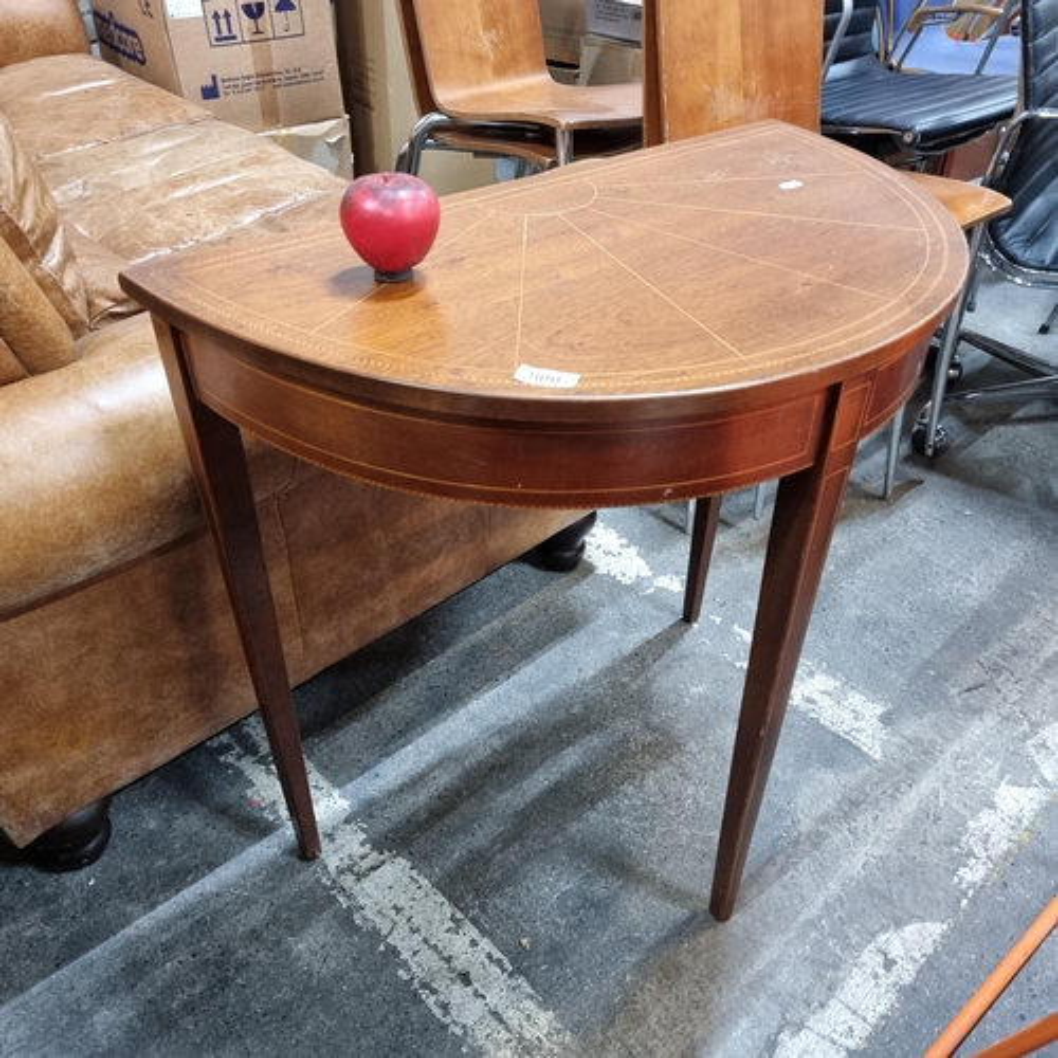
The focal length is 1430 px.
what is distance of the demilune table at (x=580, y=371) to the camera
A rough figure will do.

about 45 inches

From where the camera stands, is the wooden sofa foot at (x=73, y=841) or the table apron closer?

the table apron

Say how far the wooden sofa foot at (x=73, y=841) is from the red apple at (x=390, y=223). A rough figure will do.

about 32 inches

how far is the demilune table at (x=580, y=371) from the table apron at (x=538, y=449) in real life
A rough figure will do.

about 3 inches

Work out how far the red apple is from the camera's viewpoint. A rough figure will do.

about 48 inches

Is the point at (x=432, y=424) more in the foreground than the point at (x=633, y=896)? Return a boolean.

true

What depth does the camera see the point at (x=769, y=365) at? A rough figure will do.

about 45 inches

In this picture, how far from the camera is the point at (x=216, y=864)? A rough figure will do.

about 65 inches

